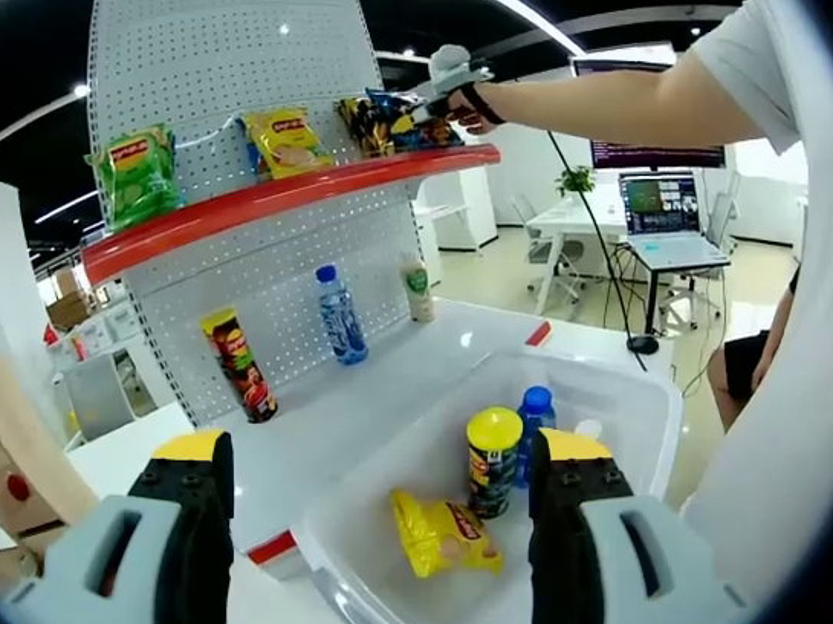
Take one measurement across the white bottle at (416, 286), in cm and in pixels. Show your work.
Real size: about 16.9 cm
Edges: (408, 253), (425, 321)
Apparent size = sqrt((425 - 408)^2 + (321 - 253)^2) = 70 px
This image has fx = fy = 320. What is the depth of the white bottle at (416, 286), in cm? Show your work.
Depth = focal length * real size / apparent size = 320 * 16.9 / 70 = 77.3 cm
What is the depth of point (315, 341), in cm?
69.9
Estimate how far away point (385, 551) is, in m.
0.324
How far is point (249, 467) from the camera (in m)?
0.422
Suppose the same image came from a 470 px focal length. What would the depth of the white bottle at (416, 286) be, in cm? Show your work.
Depth = focal length * real size / apparent size = 470 * 16.9 / 70 = 113.5 cm
